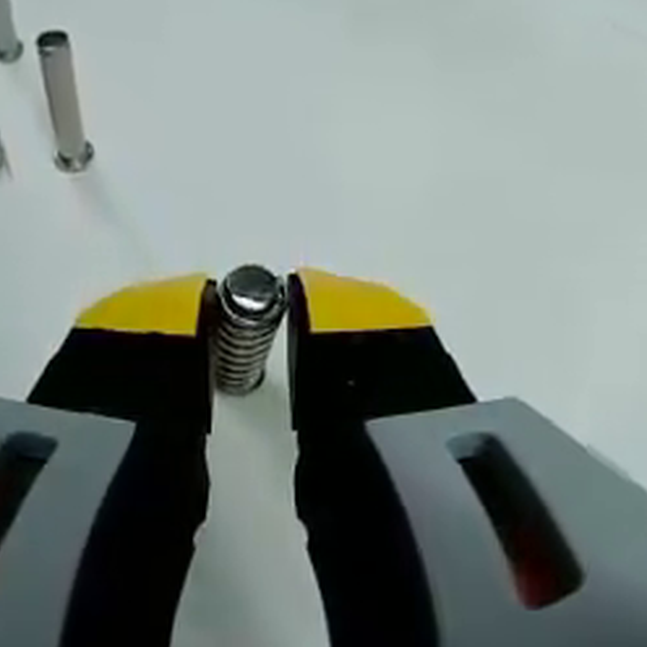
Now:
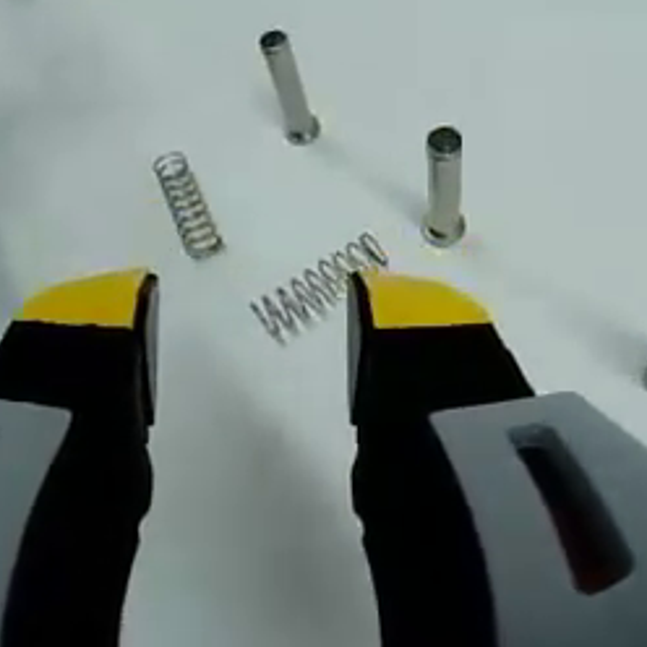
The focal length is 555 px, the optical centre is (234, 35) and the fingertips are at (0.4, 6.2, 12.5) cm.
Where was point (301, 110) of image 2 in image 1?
[8, 31]
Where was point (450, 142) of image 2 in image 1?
[58, 43]
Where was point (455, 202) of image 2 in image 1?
[74, 120]
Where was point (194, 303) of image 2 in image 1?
out of view
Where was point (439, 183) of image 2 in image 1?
[52, 92]
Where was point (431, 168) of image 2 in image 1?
[41, 67]
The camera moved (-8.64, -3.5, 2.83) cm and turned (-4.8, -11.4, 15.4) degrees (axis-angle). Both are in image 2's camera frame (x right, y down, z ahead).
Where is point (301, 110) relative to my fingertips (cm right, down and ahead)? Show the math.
Same point in image 1: (8, 31)
Lens distortion: too large to triangulate
Depth by eye ≈ 23.9 cm
Right of the camera = (x − centre x) × depth / focal length = (301 − 234) × 23.9 / 555 = 2.9 cm
Down from the camera = (y − centre y) × depth / focal length = (110 − 35) × 23.9 / 555 = 3.2 cm
Offset = (right, down, depth) − fingertips = (2.9, 3.2, 23.9) − (0.4, 6.2, 12.5) = (2.5, -3.0, 11.4) cm
Would the fingertips close on that exact spot? no
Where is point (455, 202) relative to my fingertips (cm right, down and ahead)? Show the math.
Same point in image 1: (74, 120)
Lens distortion: too large to triangulate
Depth by eye ≈ 17.3 cm
Right of the camera ≈ 7.5 cm
Down from the camera ≈ 5.7 cm
Offset = (right, down, depth) − fingertips = (7.5, 5.7, 17.3) − (0.4, 6.2, 12.5) = (7.1, -0.5, 4.8) cm
Would the fingertips close on that exact spot? no
